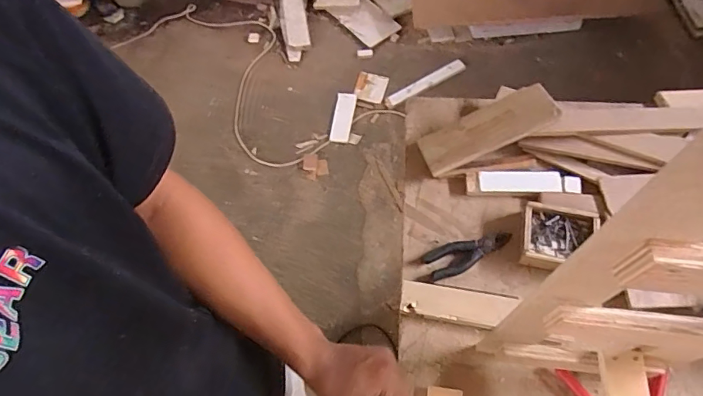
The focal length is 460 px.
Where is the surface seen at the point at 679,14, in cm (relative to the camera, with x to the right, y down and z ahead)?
(133.4, -74.6, 185.7)

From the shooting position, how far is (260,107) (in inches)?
70.49

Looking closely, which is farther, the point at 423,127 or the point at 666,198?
the point at 423,127

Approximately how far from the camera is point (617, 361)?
54.3 centimetres

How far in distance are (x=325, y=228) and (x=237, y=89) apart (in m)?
0.712

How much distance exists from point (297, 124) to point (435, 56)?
66.5cm

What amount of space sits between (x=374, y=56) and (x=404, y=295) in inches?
55.71

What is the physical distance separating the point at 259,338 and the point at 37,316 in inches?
10.48

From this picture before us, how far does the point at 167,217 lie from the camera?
1.461 feet

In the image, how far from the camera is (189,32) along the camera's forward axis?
2.015 m

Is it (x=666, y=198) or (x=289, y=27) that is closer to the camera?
(x=666, y=198)

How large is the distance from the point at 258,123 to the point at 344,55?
0.477 meters

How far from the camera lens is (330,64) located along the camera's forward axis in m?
1.903

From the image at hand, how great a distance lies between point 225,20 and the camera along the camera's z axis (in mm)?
2053

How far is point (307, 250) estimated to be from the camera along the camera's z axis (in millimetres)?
1526

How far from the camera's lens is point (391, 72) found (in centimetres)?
187.0

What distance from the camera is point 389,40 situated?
75.91 inches

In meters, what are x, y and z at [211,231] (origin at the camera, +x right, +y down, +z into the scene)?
(-0.141, 0.033, 0.459)

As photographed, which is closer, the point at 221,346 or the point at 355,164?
the point at 221,346

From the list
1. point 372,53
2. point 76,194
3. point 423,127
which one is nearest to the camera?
point 76,194

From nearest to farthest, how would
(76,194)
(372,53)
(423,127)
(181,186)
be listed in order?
(76,194) → (181,186) → (423,127) → (372,53)

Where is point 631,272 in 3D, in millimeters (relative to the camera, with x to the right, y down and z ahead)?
(185, 49, 301)

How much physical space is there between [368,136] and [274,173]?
1.246 ft
